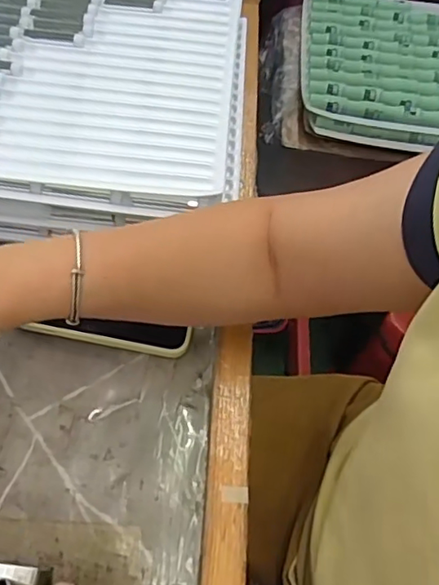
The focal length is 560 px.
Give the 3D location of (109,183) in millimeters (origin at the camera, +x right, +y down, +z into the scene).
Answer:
(-88, -87, 432)

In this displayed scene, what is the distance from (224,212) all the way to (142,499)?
8.47 inches

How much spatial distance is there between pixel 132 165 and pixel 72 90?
11.6 centimetres

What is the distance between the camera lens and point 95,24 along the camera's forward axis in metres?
0.538

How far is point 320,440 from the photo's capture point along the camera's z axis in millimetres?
529

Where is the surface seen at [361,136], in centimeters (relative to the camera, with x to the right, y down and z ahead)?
(21.6, -24.3, 85.9)

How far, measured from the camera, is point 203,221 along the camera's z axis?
15.14 inches

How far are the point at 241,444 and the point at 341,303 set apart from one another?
0.424 feet

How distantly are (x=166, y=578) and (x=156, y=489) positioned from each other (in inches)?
2.18

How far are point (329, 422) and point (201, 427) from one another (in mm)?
145

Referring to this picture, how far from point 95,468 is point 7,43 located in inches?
15.70

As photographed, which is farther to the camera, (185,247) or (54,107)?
(54,107)

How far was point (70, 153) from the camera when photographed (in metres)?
0.450

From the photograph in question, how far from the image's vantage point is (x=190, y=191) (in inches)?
17.22

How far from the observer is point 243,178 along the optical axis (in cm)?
54.4

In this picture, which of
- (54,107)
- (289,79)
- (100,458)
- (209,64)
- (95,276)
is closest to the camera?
(95,276)

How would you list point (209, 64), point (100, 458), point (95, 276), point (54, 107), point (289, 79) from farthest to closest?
point (289, 79), point (209, 64), point (54, 107), point (100, 458), point (95, 276)

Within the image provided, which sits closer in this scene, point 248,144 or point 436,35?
point 248,144

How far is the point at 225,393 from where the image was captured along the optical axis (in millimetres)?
437

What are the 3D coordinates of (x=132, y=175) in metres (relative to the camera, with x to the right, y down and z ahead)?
(-0.071, -0.095, 0.438)

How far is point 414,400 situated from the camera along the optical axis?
291 millimetres

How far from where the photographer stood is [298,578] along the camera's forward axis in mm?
476

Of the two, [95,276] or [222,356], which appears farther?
[222,356]
